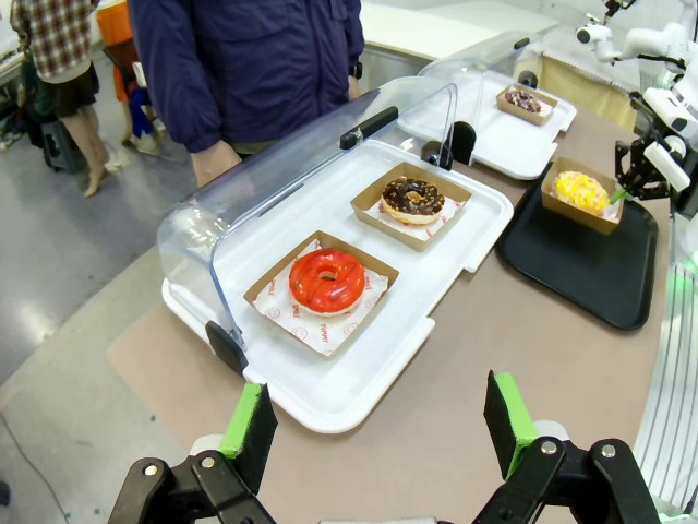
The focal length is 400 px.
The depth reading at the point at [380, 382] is 38.9 cm.
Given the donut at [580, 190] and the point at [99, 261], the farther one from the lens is the point at [99, 261].
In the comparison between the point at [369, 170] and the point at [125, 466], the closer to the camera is the point at [369, 170].
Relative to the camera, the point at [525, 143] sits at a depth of 74.7 cm.
